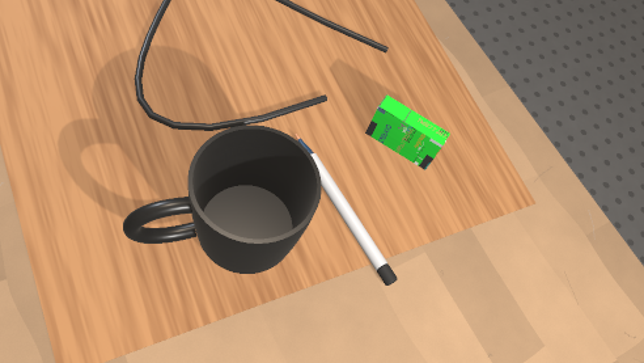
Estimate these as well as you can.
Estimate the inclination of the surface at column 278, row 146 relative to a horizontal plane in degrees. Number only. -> 88
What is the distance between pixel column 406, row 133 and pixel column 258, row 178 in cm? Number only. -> 11.5
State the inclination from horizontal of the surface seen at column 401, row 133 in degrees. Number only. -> 90
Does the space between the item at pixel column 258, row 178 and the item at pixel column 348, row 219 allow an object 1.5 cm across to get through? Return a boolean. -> True
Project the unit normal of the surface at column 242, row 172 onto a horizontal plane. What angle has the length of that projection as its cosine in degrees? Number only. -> 6
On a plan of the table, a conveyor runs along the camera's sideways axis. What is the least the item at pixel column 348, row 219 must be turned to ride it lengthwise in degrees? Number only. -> 58
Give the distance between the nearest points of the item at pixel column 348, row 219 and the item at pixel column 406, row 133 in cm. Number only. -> 4.8
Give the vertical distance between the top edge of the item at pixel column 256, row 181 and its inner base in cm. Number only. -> 6.5
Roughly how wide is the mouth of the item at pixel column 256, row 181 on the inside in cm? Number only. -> 7.2
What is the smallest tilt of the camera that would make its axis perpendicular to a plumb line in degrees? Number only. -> 60
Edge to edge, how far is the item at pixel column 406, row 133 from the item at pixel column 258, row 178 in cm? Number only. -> 8.6
